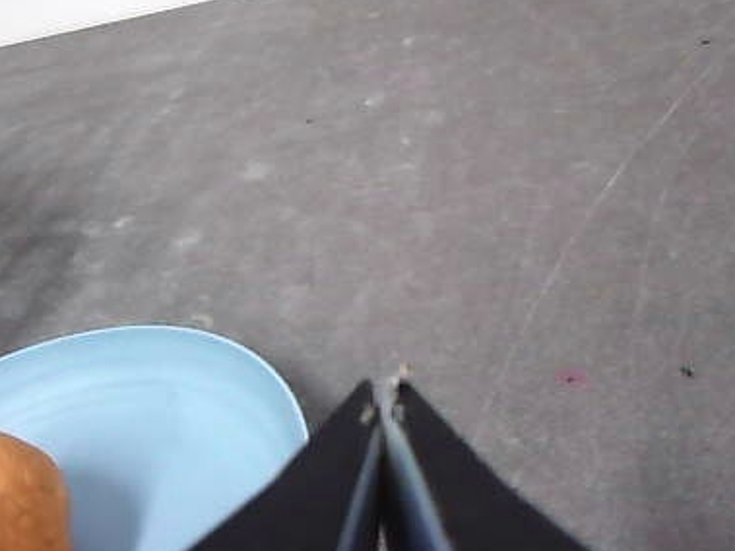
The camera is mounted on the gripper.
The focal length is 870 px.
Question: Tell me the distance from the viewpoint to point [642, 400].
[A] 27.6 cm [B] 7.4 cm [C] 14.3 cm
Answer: A

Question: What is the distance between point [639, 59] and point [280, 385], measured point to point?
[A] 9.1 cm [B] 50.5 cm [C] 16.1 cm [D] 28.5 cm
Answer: D

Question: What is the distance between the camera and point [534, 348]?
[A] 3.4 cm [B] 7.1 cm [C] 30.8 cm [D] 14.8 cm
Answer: C

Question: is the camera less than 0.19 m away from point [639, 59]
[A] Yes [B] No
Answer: B

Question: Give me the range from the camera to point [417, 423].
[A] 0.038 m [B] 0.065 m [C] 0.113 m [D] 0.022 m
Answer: C

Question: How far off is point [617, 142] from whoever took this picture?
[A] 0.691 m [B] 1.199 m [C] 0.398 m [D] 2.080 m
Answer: C

